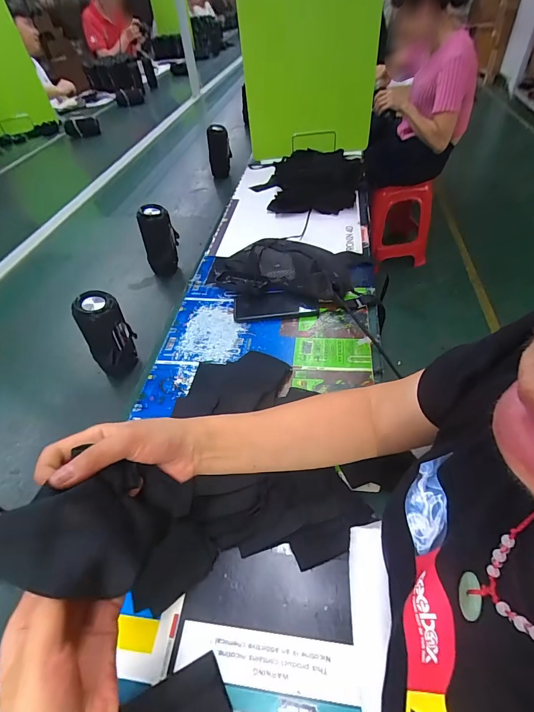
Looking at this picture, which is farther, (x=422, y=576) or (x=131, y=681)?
(x=131, y=681)

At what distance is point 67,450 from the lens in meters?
0.30

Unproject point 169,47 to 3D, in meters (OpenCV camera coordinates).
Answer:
(-0.606, -1.920, 2.215)

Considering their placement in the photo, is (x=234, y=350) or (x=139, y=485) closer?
(x=139, y=485)

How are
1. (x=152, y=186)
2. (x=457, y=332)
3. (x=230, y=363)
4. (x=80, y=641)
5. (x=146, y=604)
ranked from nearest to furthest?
(x=80, y=641) < (x=146, y=604) < (x=230, y=363) < (x=152, y=186) < (x=457, y=332)

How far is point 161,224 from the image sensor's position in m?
0.73

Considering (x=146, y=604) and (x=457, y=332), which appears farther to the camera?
(x=457, y=332)

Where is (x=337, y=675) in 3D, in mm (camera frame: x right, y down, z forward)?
(65, 292, 325)

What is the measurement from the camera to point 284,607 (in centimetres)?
36.7

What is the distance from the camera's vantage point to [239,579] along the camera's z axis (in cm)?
38.8

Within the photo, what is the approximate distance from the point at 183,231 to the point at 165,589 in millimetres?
791

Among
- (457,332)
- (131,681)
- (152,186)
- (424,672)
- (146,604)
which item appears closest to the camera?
(424,672)

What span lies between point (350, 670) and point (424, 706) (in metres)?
0.17

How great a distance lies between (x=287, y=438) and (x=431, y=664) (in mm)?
200

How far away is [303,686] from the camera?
323 mm

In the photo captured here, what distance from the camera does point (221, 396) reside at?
1.631 ft

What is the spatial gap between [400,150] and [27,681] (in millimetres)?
1735

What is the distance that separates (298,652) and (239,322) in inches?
19.12

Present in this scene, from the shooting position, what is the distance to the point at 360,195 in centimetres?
99.1

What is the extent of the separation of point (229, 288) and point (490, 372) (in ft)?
1.81

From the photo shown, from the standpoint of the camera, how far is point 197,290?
0.75 meters

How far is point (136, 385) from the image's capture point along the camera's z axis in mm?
596

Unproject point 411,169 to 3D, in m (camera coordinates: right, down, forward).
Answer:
(0.614, -0.794, 1.513)
